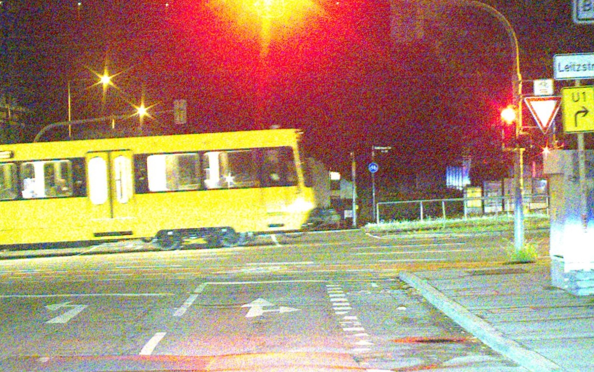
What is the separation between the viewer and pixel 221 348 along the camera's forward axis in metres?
18.6

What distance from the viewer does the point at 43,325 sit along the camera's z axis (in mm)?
22314

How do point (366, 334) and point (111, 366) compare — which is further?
point (366, 334)

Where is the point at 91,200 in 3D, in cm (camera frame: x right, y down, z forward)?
(-618, 43, 5563)

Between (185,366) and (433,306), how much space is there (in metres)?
8.61

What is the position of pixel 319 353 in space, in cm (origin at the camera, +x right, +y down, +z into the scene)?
(22, 161, 1788)

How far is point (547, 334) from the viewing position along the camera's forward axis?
1800cm

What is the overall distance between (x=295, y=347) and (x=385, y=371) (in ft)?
8.37

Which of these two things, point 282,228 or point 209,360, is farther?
point 282,228

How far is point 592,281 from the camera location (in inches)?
932

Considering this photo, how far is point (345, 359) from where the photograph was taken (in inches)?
679

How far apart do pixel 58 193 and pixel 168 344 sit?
121 feet

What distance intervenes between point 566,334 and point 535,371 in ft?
7.91

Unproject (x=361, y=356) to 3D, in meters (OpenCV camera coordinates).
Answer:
(0.61, 1.62, 17.59)

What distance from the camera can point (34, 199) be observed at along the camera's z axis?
55813mm

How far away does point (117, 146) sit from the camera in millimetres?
55535

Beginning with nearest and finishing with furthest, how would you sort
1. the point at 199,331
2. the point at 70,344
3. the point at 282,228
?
1. the point at 70,344
2. the point at 199,331
3. the point at 282,228

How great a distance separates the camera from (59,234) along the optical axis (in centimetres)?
5574

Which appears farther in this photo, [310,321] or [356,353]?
[310,321]

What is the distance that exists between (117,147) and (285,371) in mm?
39987

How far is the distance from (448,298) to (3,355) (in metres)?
9.01

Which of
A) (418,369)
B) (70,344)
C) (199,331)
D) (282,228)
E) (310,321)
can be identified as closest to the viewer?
(418,369)

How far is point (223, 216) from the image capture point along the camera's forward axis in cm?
5515
